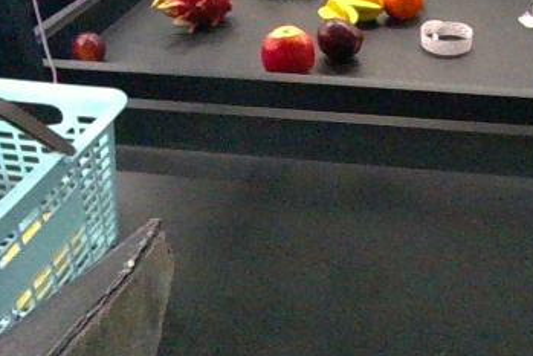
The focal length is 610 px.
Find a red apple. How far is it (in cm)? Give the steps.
Pixel: (287, 45)
Opposite edges: (261, 48), (313, 48)
Size in pixels = 313 - 261 = 52 px
Physical size ~ 9.3 cm
Depth = focal length * physical size / size in pixels = 610 * 9.3 / 52 = 109.1 cm
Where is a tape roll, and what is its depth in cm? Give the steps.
Pixel: (443, 37)
Opposite edges: (422, 38), (472, 38)
Size in pixels = 472 - 422 = 50 px
Physical size ~ 9.7 cm
Depth = focal length * physical size / size in pixels = 610 * 9.7 / 50 = 118.3 cm
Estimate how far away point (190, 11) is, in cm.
124.7
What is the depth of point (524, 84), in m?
1.043
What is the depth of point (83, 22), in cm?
121.9
